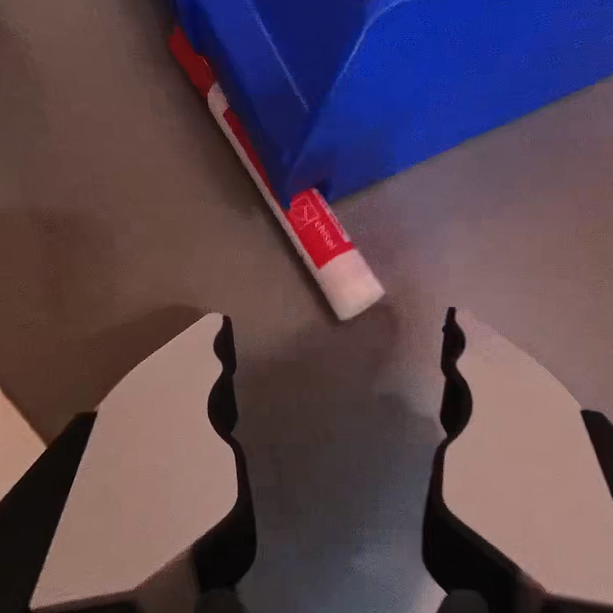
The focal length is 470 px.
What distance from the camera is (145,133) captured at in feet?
0.618

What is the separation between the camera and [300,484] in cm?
15.7

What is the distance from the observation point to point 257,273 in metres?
0.176

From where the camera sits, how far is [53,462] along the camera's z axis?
0.267 feet

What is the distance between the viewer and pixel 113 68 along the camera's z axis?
195mm

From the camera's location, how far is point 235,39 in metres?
0.139

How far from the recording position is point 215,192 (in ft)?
0.601

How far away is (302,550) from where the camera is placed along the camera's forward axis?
0.498 ft
